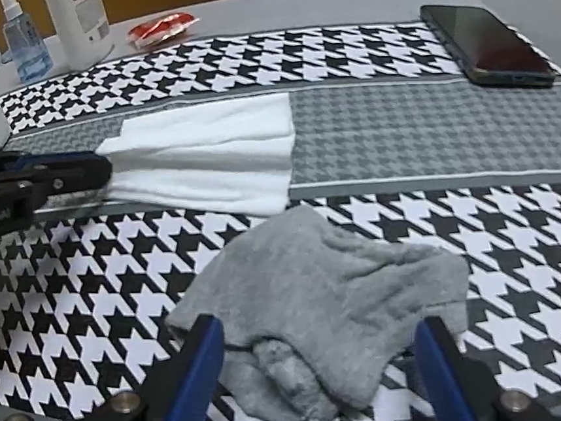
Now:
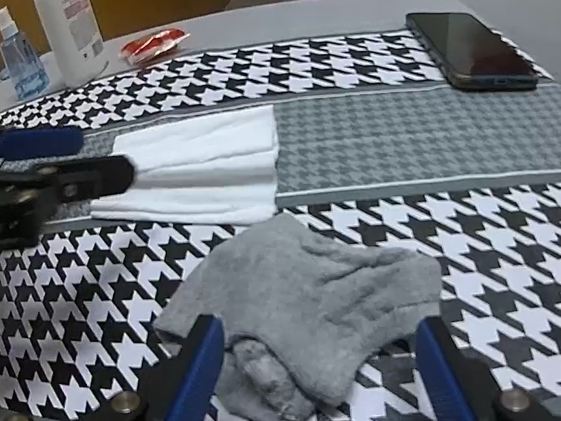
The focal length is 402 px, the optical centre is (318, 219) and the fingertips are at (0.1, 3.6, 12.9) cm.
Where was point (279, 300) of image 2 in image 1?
[303, 297]
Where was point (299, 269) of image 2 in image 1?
[322, 264]
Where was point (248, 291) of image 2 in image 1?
[270, 286]
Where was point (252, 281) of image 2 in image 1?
[274, 276]
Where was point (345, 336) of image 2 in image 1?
[369, 335]
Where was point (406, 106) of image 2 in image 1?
[424, 98]
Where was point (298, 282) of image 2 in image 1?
[322, 278]
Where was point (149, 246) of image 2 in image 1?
[159, 236]
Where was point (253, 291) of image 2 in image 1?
[275, 286]
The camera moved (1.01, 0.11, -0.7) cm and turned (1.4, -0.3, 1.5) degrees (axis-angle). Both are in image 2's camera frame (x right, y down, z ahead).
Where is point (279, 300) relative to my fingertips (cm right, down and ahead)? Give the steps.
Same point in image 1: (303, 297)
Lens distortion: small
Corrected for the turn = (303, 297) rotated by (-1.4, 0.3, -1.5) degrees = (307, 308)
Parallax in x = 307 − 279 = 28 px
Pixels from centre = 307 − 318 = -11 px
Depth = (focal length × move right − pixels from centre × move ahead) ÷ parallax = (402 × 1.01 − (-11) × (-0.7)) ÷ 28 = (406.02 − 7.7) ÷ 28 = 398.32 ÷ 28 = 14.2 cm
Right of the camera = (x − centre x) × depth ÷ focal length = (279 − 318) × 14.2 ÷ 402 = -1.4 cm
Down from the camera = (y − centre y) × depth ÷ focal length = (300 − 219) × 14.2 ÷ 402 = 2.9 cm
From the fingertips = (right, down, depth) − fingertips = (-1.4, 2.9, 14.2) − (0.1, 3.6, 12.9) = (-1.5, -0.7, 1.3) cm
Between the fingers? maybe
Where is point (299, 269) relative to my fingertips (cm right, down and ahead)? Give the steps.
Same point in image 1: (322, 264)
Lens distortion: small
Corrected for the turn = (322, 264) rotated by (-1.4, 0.3, -1.5) degrees = (325, 274)
Parallax in x = 325 − 299 = 26 px
Pixels from centre = 325 − 318 = 7 px
Depth = (focal length × move right − pixels from centre × move ahead) ÷ parallax = (402 × 1.01 − 7 × (-0.7)) ÷ 26 = (406.02 − (-4.9)) ÷ 26 = 410.92 ÷ 26 = 15.8 cm
Right of the camera = (x − centre x) × depth ÷ focal length = (299 − 318) × 15.8 ÷ 402 = -0.7 cm
Down from the camera = (y − centre y) × depth ÷ focal length = (269 − 219) × 15.8 ÷ 402 = 2.0 cm
From the fingertips = (right, down, depth) − fingertips = (-0.7, 2.0, 15.8) − (0.1, 3.6, 12.9) = (-0.8, -1.6, 2.9) cm
Between the fingers? no
